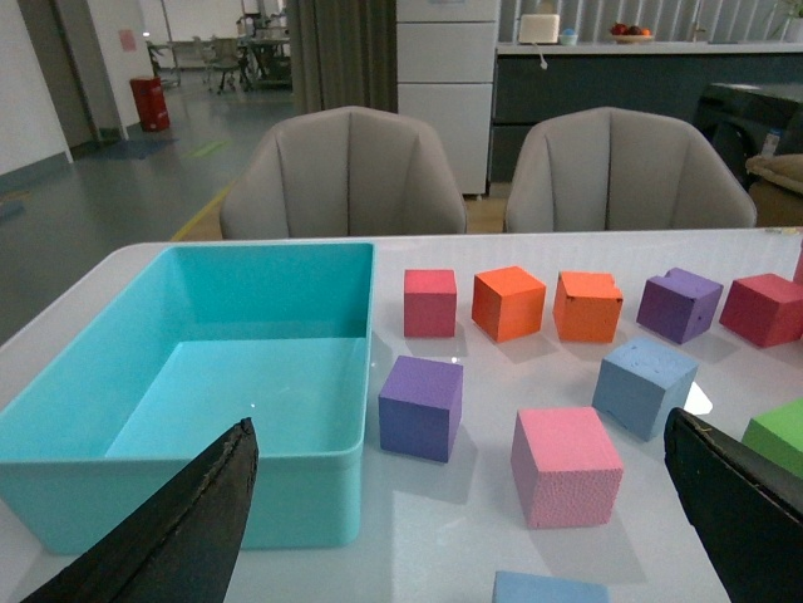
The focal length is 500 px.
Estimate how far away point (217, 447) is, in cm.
8.8
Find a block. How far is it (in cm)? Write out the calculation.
Pixel: (565, 457)
Edge pixels: (565, 409), (568, 526)
Apparent span = sqrt((568 - 565)^2 + (526 - 409)^2) = 117 px
True span ≈ 8.2 cm
Distance = focal length * true span / apparent span = 500 * 8.2 / 117 = 35.0 cm
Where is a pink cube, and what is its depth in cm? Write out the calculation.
Pixel: (430, 289)
Edge pixels: (430, 270), (430, 337)
Apparent span = 337 - 270 = 67 px
True span ≈ 7.6 cm
Distance = focal length * true span / apparent span = 500 * 7.6 / 67 = 56.7 cm
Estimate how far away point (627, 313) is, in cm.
62.3
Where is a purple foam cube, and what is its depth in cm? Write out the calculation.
Pixel: (679, 300)
Edge pixels: (643, 293), (712, 318)
Apparent span = sqrt((712 - 643)^2 + (318 - 293)^2) = 73 px
True span ≈ 7.9 cm
Distance = focal length * true span / apparent span = 500 * 7.9 / 73 = 54.1 cm
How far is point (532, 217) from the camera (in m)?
0.972
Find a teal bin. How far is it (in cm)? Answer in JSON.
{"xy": [223, 333], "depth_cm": 58.9}
